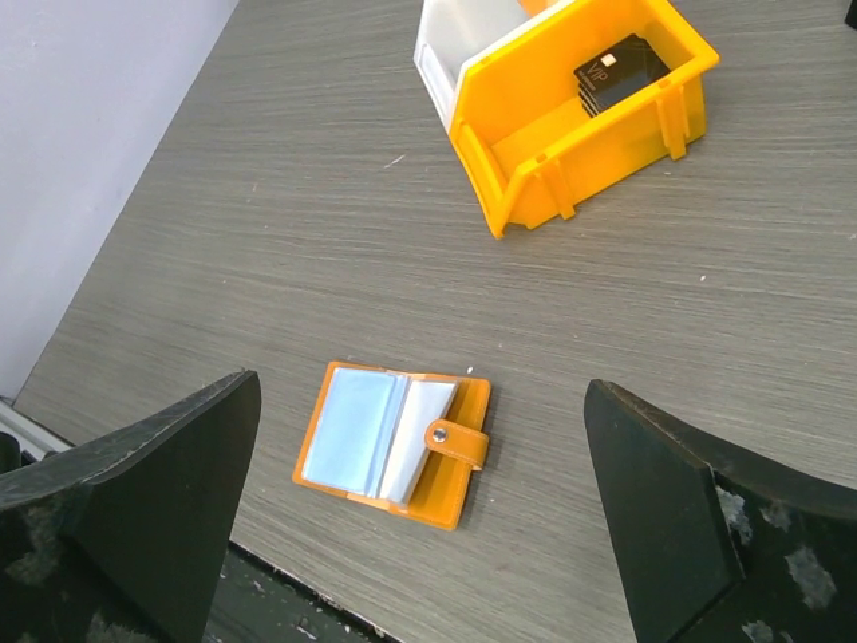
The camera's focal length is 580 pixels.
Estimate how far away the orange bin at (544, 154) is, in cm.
39.7
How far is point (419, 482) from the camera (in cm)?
39.8
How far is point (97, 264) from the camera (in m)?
0.750
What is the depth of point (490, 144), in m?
0.506
